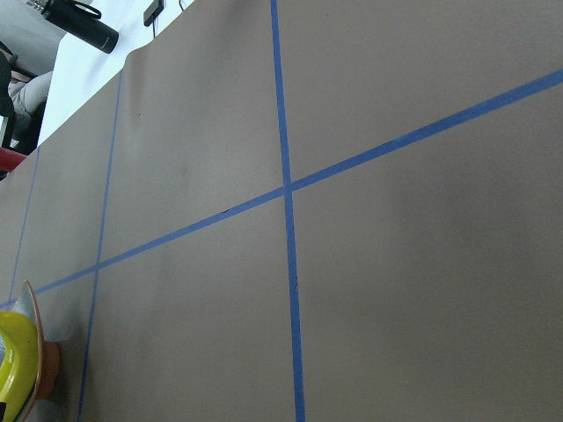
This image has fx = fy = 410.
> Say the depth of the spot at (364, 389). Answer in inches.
12.1 in
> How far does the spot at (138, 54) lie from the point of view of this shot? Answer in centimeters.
75.5 cm
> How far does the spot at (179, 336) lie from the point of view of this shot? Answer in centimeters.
47.0 cm
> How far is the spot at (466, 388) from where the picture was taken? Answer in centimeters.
26.2 cm
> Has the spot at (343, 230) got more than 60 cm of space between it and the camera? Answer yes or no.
no
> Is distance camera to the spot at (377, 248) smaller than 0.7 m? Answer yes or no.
yes
